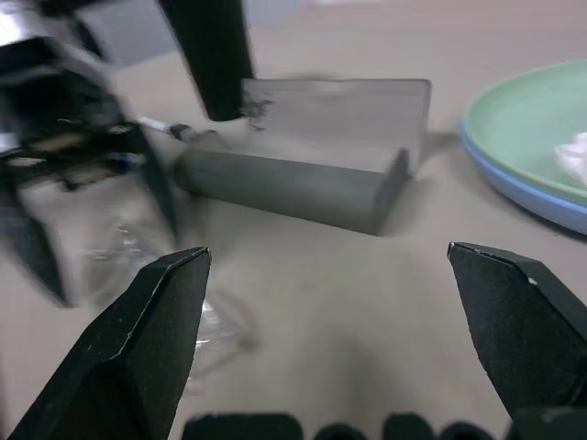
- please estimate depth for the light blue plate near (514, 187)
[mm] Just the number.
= 164
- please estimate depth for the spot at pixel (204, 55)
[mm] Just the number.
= 314
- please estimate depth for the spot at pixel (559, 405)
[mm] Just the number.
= 61
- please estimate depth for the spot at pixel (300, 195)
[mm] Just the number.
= 193
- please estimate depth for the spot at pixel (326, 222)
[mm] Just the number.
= 197
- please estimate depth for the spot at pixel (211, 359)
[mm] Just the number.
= 151
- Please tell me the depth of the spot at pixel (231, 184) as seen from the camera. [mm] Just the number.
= 217
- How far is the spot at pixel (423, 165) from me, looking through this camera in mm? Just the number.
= 227
